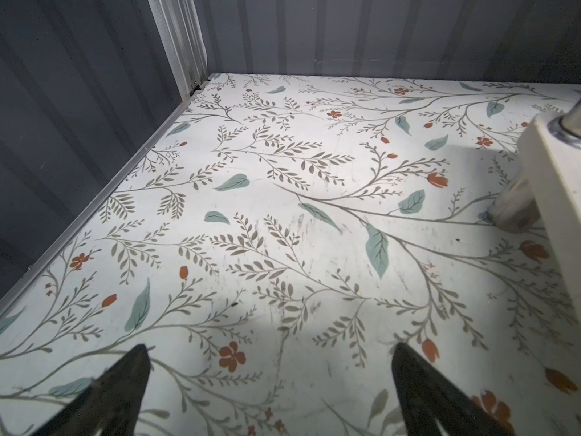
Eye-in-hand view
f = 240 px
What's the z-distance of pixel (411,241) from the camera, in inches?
7.1 inches
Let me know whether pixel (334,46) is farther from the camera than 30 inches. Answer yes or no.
no
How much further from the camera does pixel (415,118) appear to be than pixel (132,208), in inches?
2.7 inches
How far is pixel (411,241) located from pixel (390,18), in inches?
11.5 inches
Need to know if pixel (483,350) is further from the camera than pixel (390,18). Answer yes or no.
no
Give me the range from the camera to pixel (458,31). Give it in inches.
12.6 inches
